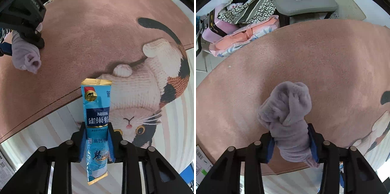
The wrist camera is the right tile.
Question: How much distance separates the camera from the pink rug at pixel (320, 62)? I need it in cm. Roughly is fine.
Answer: The z-distance from the camera to the pink rug at pixel (320, 62) is 10 cm.

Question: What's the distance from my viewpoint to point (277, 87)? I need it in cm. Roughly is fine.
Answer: Relative to the camera, point (277, 87) sits at a depth of 9 cm.

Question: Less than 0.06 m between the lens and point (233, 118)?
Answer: no

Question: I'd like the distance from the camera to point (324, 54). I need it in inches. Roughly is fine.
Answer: Point (324, 54) has a depth from the camera of 4 in.

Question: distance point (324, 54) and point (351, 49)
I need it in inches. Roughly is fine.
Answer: Point (324, 54) and point (351, 49) are 2 in apart.

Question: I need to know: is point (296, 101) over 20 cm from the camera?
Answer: no

